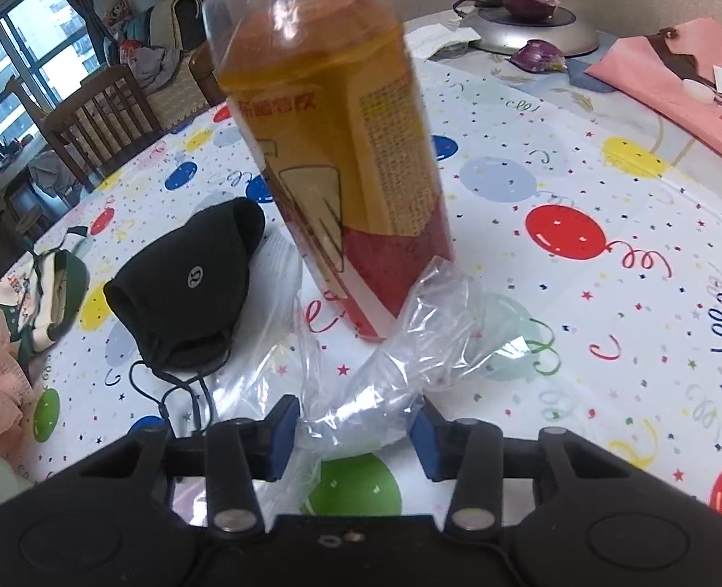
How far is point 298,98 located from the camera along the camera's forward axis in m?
0.102

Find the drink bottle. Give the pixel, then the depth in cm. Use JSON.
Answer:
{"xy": [332, 156], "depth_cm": 11.5}

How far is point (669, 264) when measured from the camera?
0.176m

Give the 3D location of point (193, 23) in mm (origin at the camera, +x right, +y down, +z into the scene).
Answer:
(-740, -1217, 1400)

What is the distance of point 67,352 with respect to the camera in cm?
25.8

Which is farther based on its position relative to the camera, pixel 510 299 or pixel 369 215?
pixel 510 299

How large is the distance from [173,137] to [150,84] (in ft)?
4.235

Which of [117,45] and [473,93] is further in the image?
[117,45]

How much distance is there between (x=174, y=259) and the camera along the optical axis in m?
0.227

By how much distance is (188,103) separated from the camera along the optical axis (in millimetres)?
1495

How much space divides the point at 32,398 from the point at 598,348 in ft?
1.274

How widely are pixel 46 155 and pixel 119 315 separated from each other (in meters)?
2.315

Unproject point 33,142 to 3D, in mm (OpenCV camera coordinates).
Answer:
(-2791, -1335, 2434)

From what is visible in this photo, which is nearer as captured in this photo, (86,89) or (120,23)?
(86,89)

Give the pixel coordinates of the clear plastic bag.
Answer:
(419, 341)

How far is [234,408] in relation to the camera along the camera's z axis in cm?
18.9

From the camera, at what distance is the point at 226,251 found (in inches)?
7.98

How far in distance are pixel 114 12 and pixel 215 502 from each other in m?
4.664

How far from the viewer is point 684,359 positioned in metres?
0.145
